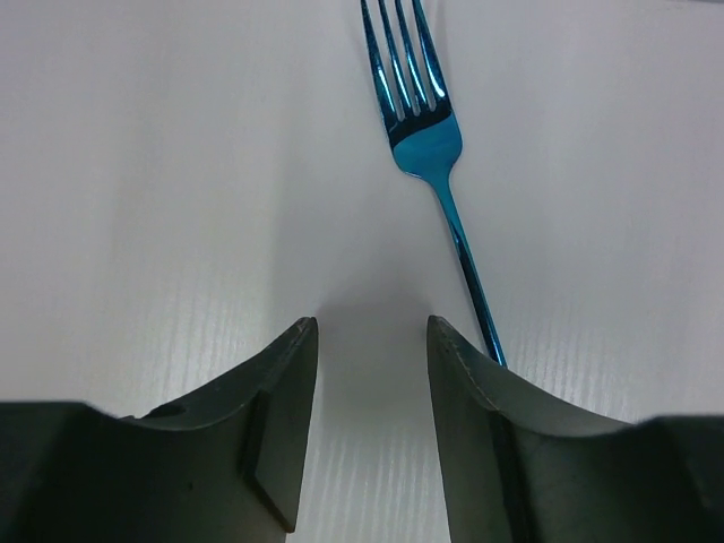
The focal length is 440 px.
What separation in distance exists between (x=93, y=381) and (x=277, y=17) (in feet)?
0.483

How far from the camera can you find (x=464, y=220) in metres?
0.151

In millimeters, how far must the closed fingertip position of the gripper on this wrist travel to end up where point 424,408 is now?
34

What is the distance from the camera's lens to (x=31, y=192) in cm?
16.2

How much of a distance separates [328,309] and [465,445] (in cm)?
7.6

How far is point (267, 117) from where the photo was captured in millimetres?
155

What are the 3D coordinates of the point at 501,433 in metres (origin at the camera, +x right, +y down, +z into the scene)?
(0.019, 0.023, 0.064)

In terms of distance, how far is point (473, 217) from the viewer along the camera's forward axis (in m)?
0.151

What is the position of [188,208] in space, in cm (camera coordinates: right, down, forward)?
(-6.4, -2.3, 15.7)

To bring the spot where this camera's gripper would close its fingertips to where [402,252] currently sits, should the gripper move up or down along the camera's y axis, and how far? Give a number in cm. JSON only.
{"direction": "up", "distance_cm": 2.6}

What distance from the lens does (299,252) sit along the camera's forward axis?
0.155 m

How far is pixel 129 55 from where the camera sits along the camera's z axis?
0.158 meters

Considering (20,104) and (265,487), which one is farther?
(20,104)

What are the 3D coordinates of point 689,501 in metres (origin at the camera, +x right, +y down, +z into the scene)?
(0.023, 0.016, 0.031)

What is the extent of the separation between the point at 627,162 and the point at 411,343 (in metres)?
0.095

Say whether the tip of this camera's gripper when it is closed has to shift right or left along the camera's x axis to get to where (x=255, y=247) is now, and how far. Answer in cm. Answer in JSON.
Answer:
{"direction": "left", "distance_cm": 4.1}

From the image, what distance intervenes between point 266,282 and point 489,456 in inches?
4.14

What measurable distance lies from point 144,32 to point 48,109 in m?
0.046

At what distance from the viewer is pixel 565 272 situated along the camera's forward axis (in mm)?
149

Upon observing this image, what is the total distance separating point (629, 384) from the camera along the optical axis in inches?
5.81

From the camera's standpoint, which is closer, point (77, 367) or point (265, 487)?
point (265, 487)

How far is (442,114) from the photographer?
149 millimetres

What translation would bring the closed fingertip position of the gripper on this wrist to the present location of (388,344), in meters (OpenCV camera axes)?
(0.006, 0.006, 0.004)

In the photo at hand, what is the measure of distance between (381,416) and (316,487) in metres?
0.035
